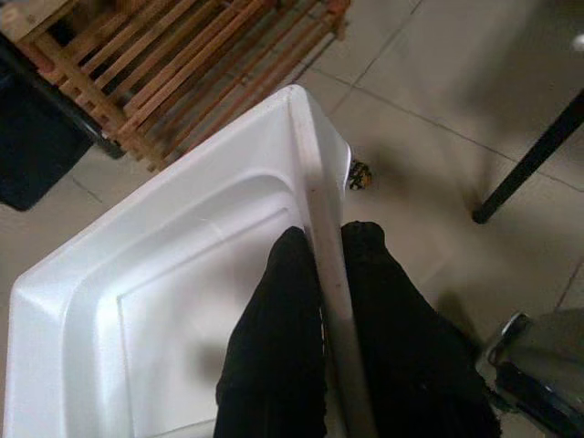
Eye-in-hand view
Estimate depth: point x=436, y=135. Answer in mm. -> 749 millimeters
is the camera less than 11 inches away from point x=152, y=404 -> yes
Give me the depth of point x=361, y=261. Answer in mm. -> 74 millimeters
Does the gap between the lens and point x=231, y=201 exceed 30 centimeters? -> no
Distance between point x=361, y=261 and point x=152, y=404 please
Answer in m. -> 0.140 meters
